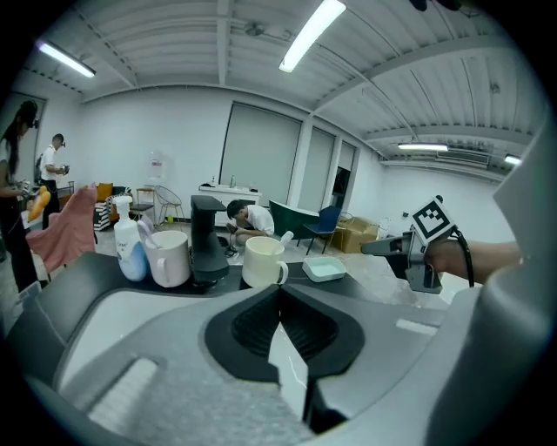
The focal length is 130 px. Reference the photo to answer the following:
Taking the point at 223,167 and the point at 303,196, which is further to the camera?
the point at 303,196

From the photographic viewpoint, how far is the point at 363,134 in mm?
2855

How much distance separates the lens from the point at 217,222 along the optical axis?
6.925 ft

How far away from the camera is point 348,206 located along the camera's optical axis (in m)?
3.589

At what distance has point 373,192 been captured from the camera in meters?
3.797

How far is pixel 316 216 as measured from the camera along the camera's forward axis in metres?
2.450

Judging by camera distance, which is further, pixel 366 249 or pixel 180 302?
pixel 366 249

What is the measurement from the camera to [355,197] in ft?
11.693

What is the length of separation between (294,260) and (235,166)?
2118mm

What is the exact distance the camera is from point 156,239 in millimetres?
189

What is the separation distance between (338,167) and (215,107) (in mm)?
3381

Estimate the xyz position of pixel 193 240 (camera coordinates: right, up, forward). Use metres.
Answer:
(-0.130, -0.028, 0.181)

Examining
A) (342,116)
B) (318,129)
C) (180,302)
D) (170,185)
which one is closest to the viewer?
(180,302)

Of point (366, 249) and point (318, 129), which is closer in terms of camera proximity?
point (366, 249)

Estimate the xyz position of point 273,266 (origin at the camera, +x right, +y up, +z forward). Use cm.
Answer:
(-0.9, -8.6, 24.4)

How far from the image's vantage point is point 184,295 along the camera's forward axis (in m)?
0.202

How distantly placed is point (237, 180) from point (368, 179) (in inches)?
151.88

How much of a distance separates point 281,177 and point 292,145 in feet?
2.616

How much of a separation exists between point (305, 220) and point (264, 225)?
41.58 inches

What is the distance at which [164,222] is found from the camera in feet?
6.858

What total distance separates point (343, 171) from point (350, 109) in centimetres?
177.0

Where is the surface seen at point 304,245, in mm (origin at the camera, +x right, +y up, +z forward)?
(484, -425, 2398)

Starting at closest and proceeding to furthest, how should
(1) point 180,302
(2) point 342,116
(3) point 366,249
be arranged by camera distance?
(1) point 180,302 < (3) point 366,249 < (2) point 342,116
